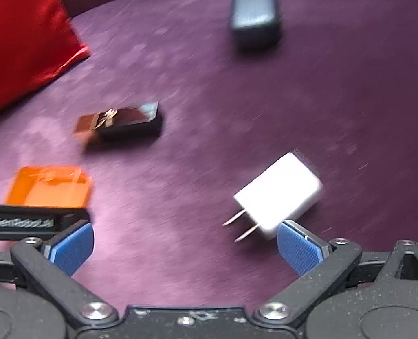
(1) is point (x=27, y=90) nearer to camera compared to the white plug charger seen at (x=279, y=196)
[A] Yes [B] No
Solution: B
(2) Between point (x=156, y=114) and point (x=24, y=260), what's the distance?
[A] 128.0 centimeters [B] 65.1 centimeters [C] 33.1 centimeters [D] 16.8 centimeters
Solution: D
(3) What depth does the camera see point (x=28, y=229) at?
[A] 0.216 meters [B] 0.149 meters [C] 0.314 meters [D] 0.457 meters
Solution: B
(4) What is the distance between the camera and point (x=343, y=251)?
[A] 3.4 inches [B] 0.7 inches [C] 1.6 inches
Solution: A
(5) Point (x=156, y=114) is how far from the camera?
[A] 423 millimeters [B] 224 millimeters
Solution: B
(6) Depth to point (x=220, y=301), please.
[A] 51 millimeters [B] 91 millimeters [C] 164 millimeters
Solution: C
